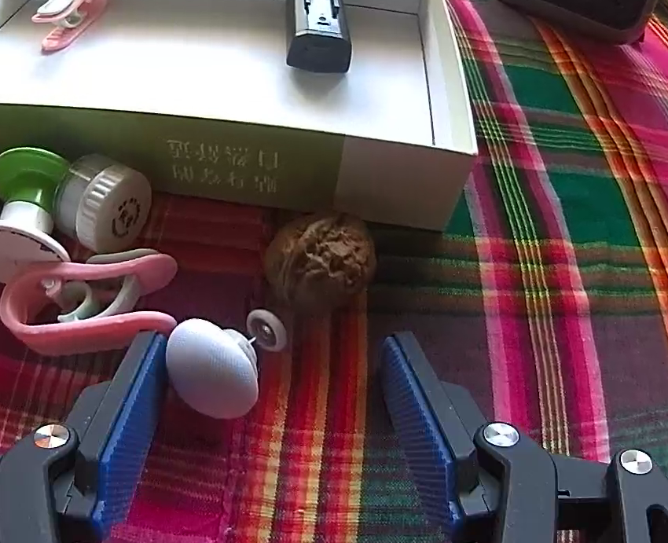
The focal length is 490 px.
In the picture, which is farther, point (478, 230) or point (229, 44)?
point (229, 44)

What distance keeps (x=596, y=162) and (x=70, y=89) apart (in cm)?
22.9

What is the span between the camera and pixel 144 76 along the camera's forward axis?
181 mm

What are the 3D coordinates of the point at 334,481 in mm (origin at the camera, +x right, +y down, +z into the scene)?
(1, 51, 111)

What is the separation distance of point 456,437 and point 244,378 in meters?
0.047

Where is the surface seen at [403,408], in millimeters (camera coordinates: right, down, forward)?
(16, 30, 103)

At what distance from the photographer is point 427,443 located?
8.7 cm

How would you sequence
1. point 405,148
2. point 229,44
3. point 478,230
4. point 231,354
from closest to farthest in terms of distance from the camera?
1. point 231,354
2. point 405,148
3. point 478,230
4. point 229,44

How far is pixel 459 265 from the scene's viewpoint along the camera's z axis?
14.8 centimetres

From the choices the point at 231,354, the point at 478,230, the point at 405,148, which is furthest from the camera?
the point at 478,230

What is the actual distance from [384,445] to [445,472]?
43 mm

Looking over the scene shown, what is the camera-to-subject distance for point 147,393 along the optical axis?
96mm

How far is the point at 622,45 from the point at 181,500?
33.9 centimetres

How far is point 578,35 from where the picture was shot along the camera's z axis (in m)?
0.244

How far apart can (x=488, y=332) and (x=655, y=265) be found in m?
0.083

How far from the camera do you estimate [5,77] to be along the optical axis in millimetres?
176

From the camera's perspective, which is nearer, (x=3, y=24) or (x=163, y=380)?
(x=163, y=380)

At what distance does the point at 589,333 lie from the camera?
0.458ft

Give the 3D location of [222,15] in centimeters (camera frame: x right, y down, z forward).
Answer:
(-5.3, -12.6, 21.0)

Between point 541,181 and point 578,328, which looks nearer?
point 578,328

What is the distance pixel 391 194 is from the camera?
14.2 centimetres

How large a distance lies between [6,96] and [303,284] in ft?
0.549

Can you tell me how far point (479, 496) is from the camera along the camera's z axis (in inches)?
2.86
